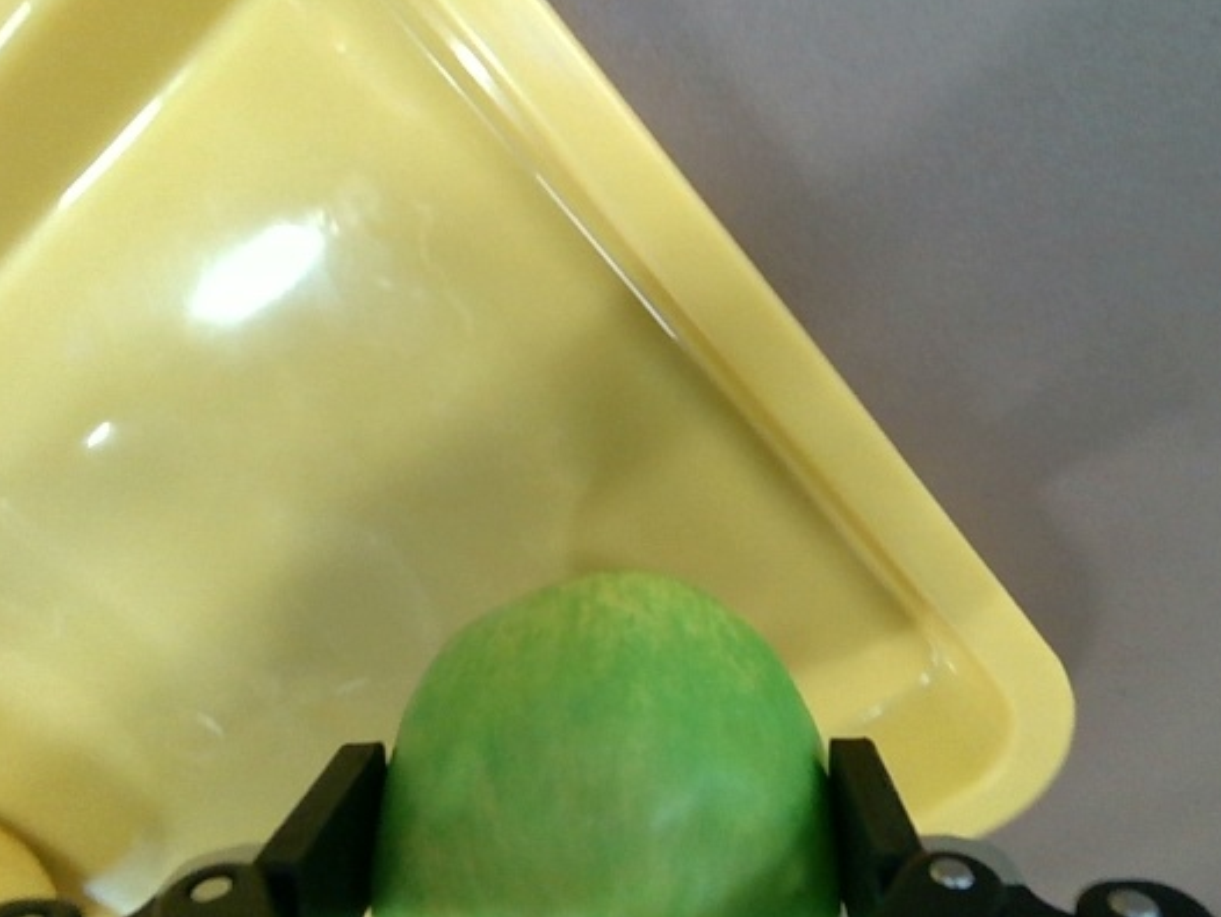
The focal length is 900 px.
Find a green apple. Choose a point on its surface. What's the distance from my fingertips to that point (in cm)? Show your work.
Where the fingertips would meet: at (607, 769), depth ≈ 16.4 cm
Green apple: at (607, 822), depth ≈ 12.3 cm
Forward = object depth - fingertip depth = 12.3 - 16.4 = -4.1 cm
Right of the fingertips ≈ 0.3 cm
Down from the fingertips ≈ -0.8 cm
Straight-line distance = √(forward² + right² + down²) = √((-4.1)² + 0.3² + (-0.8)²) = 4.2 cm
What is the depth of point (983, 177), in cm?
18.3
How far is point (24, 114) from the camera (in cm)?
15.5
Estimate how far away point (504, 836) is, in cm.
12.4
